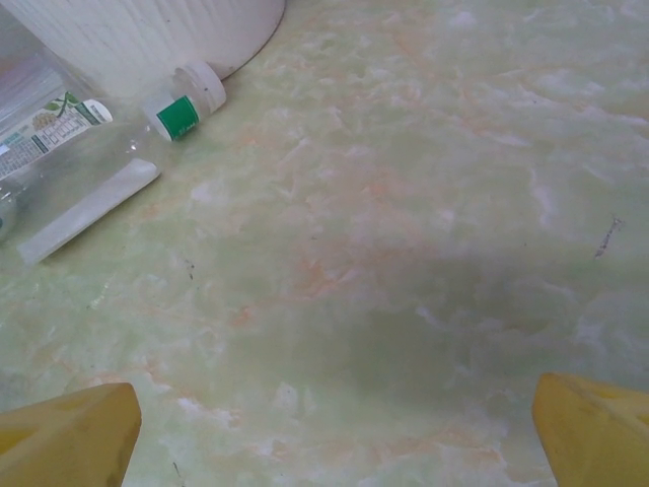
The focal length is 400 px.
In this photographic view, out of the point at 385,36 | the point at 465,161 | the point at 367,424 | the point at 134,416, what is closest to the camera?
the point at 134,416

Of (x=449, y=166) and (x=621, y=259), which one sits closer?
(x=621, y=259)

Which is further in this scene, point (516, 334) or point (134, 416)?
point (516, 334)

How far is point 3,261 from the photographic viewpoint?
0.311 m

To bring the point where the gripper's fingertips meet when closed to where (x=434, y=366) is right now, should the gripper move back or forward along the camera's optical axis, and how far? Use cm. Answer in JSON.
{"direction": "forward", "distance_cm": 11.1}

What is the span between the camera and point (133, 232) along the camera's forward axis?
0.962ft

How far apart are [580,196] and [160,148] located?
0.308 meters

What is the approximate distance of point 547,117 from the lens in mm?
256

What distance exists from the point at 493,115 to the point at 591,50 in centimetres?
8.6

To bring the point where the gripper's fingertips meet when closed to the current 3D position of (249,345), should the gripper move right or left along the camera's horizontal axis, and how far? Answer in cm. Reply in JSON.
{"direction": "left", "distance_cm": 4.7}

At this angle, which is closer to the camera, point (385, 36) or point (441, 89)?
point (441, 89)

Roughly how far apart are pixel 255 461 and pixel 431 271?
13.9cm

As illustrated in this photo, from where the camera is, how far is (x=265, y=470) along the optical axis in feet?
0.657

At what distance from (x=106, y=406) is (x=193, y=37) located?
30.3 centimetres

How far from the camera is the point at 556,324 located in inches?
7.86

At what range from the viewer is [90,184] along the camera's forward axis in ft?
1.076

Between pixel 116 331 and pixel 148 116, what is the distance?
16.5cm

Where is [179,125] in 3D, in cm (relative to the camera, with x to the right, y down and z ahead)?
(-11.2, -9.0, 29.9)

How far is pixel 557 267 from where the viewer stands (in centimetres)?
21.2

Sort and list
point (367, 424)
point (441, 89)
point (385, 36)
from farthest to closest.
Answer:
point (385, 36) > point (441, 89) > point (367, 424)

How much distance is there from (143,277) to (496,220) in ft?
0.766

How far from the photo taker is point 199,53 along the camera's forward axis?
31.9cm

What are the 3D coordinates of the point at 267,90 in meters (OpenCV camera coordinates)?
(-0.050, -0.129, 0.330)

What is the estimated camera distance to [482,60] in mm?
291

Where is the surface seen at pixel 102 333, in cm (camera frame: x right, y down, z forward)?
(-14.9, 5.9, 25.9)

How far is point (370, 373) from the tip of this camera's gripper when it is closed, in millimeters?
123

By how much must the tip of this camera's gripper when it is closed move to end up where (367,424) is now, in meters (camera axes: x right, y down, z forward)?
(0.019, 0.055, 0.106)
